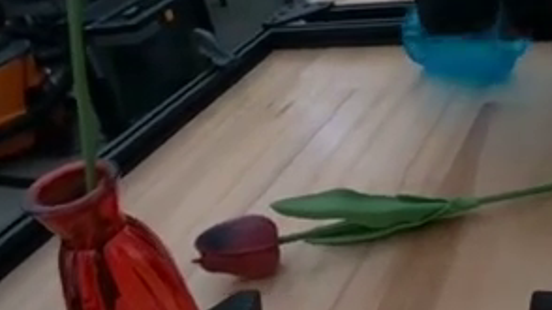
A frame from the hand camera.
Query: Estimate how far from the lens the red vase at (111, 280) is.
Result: 241 mm
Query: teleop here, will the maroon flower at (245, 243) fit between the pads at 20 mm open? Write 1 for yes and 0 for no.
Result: 0
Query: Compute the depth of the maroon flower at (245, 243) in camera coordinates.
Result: 320 mm
